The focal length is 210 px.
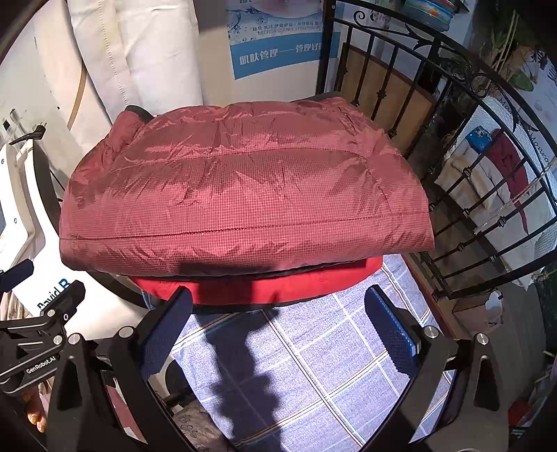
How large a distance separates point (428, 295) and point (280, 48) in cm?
144.3

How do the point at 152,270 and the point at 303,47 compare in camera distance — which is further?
the point at 303,47

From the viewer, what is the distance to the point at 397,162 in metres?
0.23

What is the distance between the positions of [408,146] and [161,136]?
885 millimetres

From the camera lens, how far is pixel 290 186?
0.19 metres

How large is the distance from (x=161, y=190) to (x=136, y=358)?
0.545 ft

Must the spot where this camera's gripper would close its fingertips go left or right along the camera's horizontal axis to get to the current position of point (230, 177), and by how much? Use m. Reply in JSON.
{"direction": "left", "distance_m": 0.043}

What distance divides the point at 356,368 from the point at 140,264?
0.52m

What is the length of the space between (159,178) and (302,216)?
14.7 cm

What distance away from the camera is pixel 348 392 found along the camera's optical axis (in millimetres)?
388

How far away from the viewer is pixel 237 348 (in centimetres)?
44.5

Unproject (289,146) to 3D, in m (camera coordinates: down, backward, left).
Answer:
(-0.088, -0.221, -0.015)

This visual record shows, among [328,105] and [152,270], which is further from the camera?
[328,105]

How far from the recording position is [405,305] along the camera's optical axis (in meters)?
0.48

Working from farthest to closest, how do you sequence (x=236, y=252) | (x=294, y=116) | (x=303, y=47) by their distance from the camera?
(x=303, y=47), (x=294, y=116), (x=236, y=252)

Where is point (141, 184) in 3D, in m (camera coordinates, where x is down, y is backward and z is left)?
(-0.044, -0.188, 0.141)

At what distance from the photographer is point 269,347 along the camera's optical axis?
44.9 centimetres

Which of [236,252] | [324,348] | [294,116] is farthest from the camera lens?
[324,348]

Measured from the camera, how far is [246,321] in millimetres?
475

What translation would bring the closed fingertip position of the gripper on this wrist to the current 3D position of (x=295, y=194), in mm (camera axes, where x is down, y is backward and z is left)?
(-65, -59, -16)

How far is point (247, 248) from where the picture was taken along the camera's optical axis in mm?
180

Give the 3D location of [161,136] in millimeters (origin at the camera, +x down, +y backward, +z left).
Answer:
(-120, -234, 152)

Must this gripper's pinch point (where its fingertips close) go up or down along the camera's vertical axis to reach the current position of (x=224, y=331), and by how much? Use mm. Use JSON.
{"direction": "down", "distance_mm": 214}

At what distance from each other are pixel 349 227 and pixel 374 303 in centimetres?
10.1

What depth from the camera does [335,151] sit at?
0.22 meters

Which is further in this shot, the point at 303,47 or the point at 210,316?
the point at 303,47

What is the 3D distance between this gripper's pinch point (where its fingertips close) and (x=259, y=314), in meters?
0.40
